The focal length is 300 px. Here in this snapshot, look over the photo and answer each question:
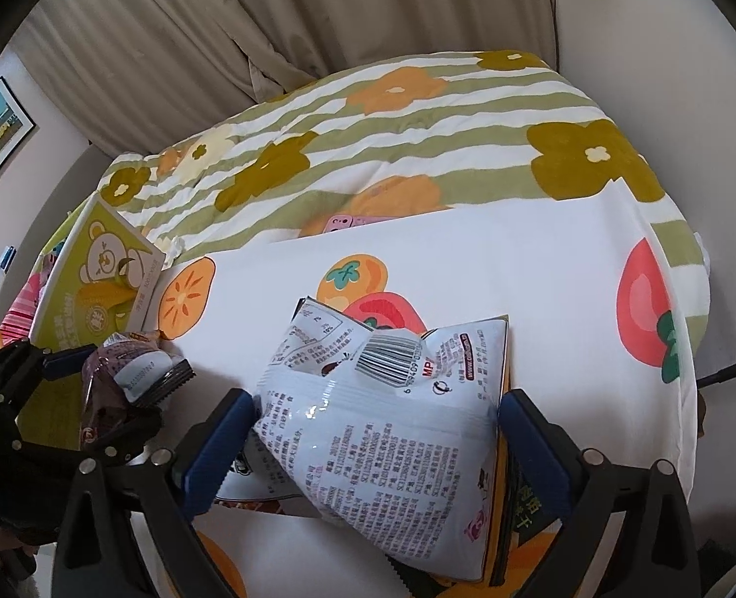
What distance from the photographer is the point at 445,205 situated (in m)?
0.42

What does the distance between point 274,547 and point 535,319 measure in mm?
184

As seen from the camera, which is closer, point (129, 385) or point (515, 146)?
point (129, 385)

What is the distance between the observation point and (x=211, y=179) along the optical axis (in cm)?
74.2

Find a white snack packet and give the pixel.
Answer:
(373,444)

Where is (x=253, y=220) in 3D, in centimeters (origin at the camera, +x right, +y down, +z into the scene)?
(-22.2, -15.3, 54.1)

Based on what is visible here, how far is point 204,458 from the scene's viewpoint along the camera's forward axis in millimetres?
67

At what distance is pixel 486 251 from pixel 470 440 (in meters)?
0.11

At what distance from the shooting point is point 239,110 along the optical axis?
3.412 feet

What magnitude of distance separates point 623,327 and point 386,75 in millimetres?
893

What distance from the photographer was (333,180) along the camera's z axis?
52.0cm

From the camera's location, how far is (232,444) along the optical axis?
0.09 meters

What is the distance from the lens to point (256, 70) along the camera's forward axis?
2.785 feet

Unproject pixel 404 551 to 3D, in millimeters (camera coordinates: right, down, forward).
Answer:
(11, 82, 71)

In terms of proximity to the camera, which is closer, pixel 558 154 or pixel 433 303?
pixel 433 303

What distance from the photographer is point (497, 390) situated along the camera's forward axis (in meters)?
0.11

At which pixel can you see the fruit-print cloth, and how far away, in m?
[471,247], 0.167 m

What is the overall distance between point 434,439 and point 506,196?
0.40m

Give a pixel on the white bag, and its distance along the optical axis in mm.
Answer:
(389, 414), 97 mm

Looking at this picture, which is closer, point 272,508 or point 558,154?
point 272,508
